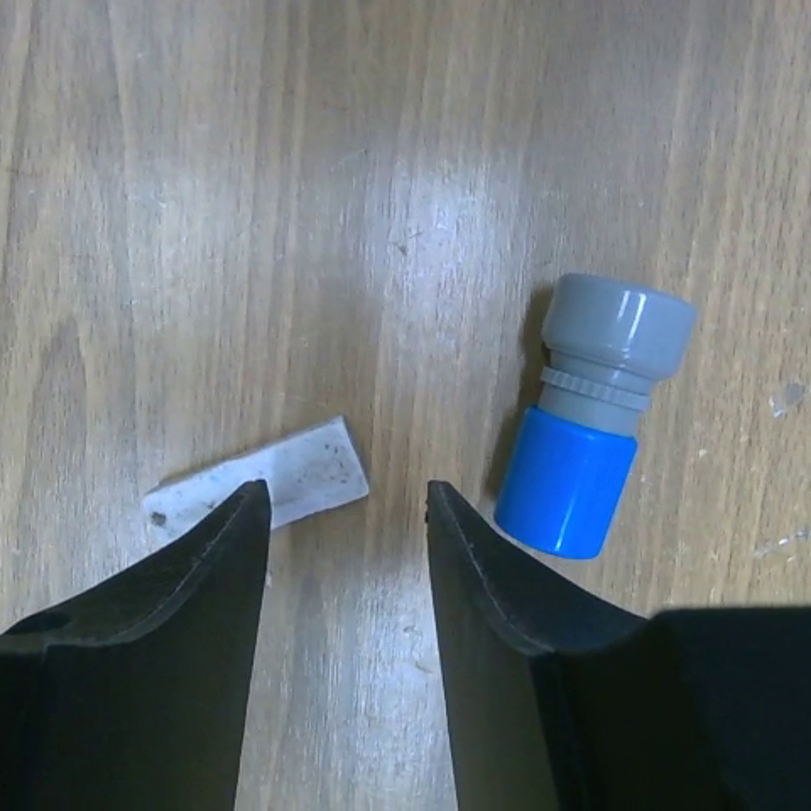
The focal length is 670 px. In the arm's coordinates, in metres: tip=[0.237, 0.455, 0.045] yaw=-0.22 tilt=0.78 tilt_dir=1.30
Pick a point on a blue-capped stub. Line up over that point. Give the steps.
Blue-capped stub: pixel (568, 468)
Where the gripper would land: (344, 474)
Offset right in the image ≈ 0.050 m
Offset up in the image ≈ 0.006 m
Image right, in the arm's axes = (cos(yaw), sin(yaw)) = (cos(-0.22), sin(-0.22)) = (0.976, -0.218)
Image up, in the arm's axes = (-sin(yaw), cos(yaw)) = (0.218, 0.976)
Move = offset right · image right + offset up · image up = 0.050 · (0.976, -0.218) + 0.006 · (0.218, 0.976) = (0.050, -0.005) m
New position = tip + move = (0.237, 0.455) + (0.050, -0.005) = (0.287, 0.450) m
Length of the move = √(0.050² + (-0.005)²) = 0.050 m
Lined up already (within 0.02 m)? 0.050 ≥ 0.02, so no
